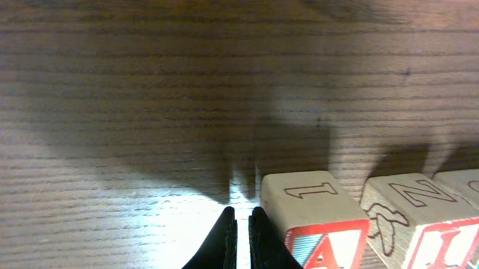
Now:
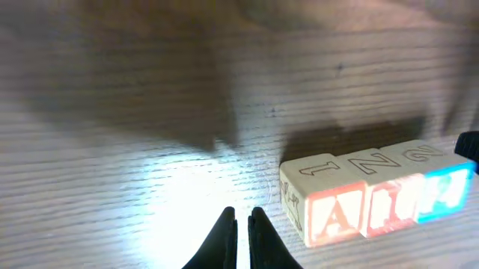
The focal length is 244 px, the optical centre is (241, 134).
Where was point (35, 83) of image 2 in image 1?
[36, 63]
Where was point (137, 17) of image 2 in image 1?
out of view
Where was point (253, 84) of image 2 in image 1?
[300, 86]
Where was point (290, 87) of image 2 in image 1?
[344, 93]
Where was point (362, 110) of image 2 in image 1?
[423, 127]
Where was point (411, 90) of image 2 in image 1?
out of view
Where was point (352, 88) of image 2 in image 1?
[416, 100]
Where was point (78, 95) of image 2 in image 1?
[87, 82]
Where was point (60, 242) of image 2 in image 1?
[58, 249]
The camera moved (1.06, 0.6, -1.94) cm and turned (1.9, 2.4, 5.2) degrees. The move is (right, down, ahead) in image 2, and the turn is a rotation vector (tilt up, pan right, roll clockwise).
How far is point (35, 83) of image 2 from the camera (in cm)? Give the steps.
In image 1: (36, 63)
Lens distortion: small
Corrected for the turn = (36, 63) rotated by (-1.9, -2.4, -5.2) degrees = (14, 89)
Shift in x = 14 - 35 = -21 px
Pixels from centre = 14 - 241 = -227 px
Depth = (focal length × move right - pixels from centre × move ahead) / shift = (244 × 1.06 - (-227) × (-1.94)) / (-21) = (258.64 - 440.38) / (-21) = -181.74 / (-21) = 8.7 cm
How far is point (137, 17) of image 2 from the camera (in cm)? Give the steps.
In image 1: out of view, so can't triangulate
Estimated depth ≈ 8.9 cm
